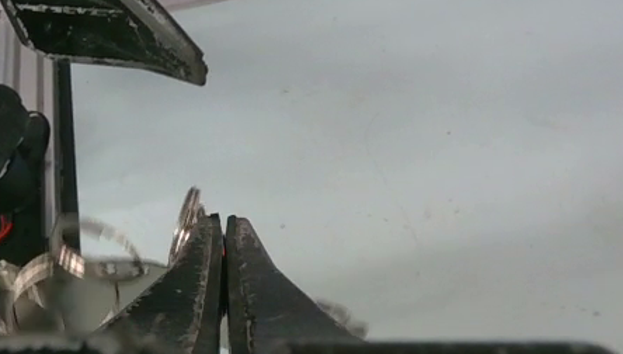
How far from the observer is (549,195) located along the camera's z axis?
1.965 ft

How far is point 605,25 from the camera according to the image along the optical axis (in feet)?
2.380

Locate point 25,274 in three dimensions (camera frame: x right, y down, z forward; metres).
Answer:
(-0.264, 0.091, 0.530)

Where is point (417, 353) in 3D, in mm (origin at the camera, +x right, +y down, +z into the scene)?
(6, 10, 35)

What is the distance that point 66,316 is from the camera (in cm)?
51.7

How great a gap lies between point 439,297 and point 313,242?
0.119 m

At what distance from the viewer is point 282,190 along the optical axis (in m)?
0.599

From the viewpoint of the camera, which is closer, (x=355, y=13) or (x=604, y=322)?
(x=604, y=322)

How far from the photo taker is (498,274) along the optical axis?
0.554m

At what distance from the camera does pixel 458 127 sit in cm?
64.4

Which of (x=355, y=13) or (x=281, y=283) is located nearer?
(x=281, y=283)

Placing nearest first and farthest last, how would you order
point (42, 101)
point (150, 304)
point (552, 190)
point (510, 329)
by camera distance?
point (150, 304)
point (510, 329)
point (552, 190)
point (42, 101)

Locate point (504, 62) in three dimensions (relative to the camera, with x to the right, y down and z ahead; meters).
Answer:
(0.209, -0.127, 0.695)

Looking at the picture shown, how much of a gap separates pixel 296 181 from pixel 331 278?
0.108 meters

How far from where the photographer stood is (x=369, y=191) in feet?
1.966

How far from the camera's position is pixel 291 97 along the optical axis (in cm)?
66.7

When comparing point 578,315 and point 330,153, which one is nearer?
point 578,315

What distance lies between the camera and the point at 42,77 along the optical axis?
0.682 m

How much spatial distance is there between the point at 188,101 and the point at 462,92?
0.297 metres

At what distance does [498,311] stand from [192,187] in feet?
0.980

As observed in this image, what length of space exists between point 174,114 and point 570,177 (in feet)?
1.322

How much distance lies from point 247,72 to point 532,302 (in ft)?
1.222

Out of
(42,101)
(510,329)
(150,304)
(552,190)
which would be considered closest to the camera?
(150,304)
